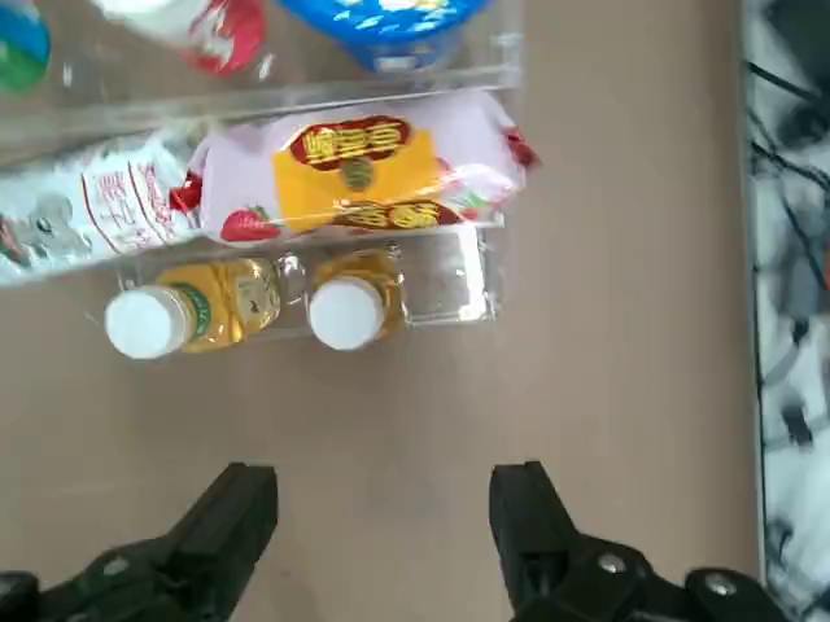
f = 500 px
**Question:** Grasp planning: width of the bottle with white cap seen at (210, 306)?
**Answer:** 5.9 cm

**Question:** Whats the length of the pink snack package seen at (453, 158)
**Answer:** 17.5 cm

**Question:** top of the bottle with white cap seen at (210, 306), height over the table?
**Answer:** 16.3 cm

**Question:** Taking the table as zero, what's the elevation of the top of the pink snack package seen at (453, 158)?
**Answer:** 17.9 cm

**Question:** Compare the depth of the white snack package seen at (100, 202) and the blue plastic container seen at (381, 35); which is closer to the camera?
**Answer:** the blue plastic container

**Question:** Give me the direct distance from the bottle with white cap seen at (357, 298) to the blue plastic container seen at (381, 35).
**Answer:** 13.7 cm

